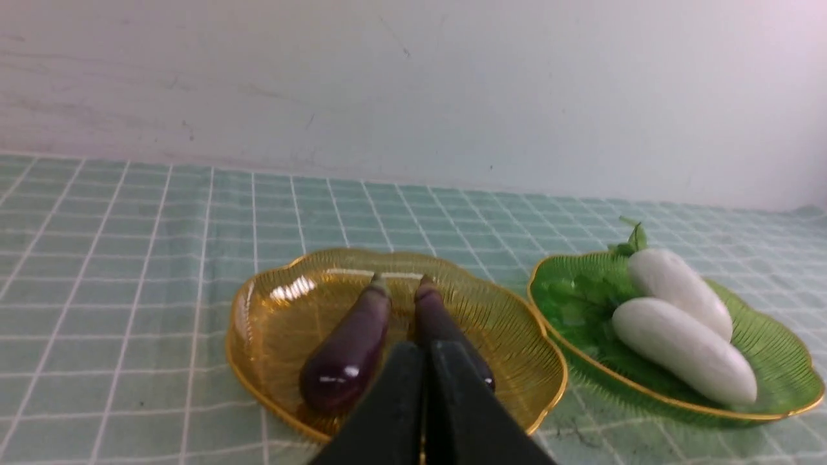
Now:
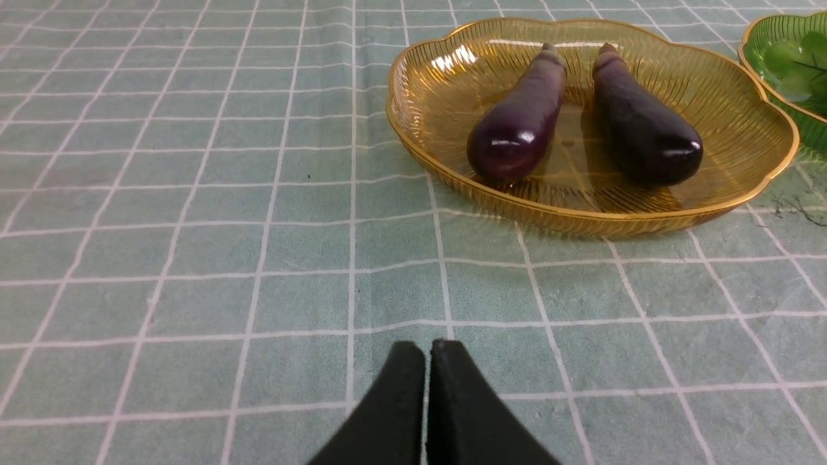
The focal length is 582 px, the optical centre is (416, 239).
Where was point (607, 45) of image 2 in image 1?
[426, 277]
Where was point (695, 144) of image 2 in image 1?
[487, 380]
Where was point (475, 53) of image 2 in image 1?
[315, 279]
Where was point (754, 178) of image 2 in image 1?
[540, 405]
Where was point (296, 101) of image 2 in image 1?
[138, 317]
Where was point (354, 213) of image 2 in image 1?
[185, 446]
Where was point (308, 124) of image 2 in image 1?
[147, 344]
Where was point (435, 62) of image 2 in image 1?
[278, 288]
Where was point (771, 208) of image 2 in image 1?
[554, 430]
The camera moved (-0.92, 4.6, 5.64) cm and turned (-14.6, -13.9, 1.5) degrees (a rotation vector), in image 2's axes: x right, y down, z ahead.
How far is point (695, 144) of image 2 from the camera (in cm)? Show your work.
In image 1: (487, 380)
Lens distortion: small
With the camera's turn undone = (487, 380) rotated by (14.6, 13.9, -1.5) degrees = (636, 228)
Parallax in y = 228 − 144 = 84 px
Pixels from centre = 228 − 239 = -11 px
Depth = (focal length × move down − pixels from centre × move ahead) / parallax = (582 × 4.6 − (-11) × 5.64) / 84 = (2677.2 − (-62.04)) / 84 = 2739.24 / 84 = 32.6 cm
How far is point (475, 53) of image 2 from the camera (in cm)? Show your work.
In image 1: (315, 279)
Lens distortion: small
With the camera's turn undone = (315, 279) rotated by (14.6, 13.9, -1.5) degrees = (457, 130)
Parallax in y = 130 − 53 = 77 px
Pixels from centre = 130 − 239 = -109 px
Depth = (focal length × move down − pixels from centre × move ahead) / parallax = (582 × 4.6 − (-109) × 5.64) / 77 = (2677.2 − (-614.76)) / 77 = 3291.96 / 77 = 42.8 cm
